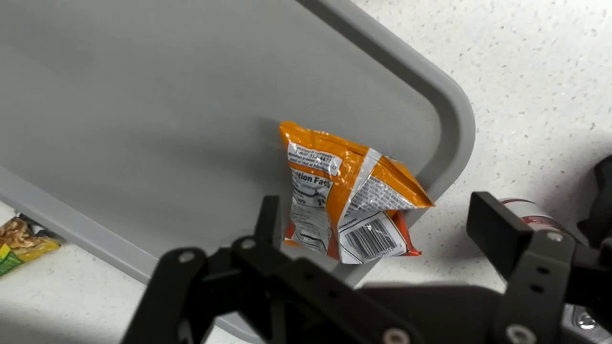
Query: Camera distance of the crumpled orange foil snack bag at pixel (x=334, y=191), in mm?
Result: 238 mm
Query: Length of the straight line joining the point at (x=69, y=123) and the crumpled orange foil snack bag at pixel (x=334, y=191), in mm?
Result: 236 mm
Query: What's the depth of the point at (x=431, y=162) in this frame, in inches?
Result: 11.0 in
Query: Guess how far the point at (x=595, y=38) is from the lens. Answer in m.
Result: 0.240 m
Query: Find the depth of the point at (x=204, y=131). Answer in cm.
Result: 28.8 cm
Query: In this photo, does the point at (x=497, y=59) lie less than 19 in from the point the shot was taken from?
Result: yes
